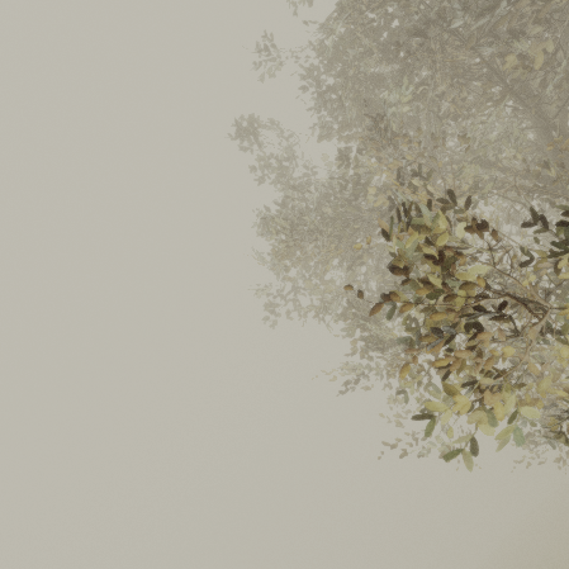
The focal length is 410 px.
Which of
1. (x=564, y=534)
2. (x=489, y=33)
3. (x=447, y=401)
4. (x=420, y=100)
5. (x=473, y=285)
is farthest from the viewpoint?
(x=564, y=534)

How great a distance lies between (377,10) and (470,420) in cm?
548

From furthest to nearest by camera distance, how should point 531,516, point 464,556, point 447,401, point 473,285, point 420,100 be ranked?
point 464,556, point 531,516, point 420,100, point 447,401, point 473,285

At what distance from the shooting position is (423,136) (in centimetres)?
799

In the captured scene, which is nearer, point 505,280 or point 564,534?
point 505,280

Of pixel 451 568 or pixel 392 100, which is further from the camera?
pixel 451 568

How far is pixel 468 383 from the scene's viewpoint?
2884mm

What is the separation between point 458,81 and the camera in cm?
626

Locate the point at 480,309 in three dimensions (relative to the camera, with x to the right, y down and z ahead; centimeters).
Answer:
(126, 17, 245)

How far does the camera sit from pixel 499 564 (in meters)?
31.7

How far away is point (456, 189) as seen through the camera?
4.64 m

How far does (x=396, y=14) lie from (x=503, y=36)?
259cm

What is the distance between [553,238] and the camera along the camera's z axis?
35.3 ft

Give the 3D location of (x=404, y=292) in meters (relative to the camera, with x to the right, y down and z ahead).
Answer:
(1.75, 0.12, 5.60)

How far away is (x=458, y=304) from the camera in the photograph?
263cm

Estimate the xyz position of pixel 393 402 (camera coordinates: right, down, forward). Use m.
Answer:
(1.99, 2.12, 6.94)

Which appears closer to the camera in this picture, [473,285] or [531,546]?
[473,285]
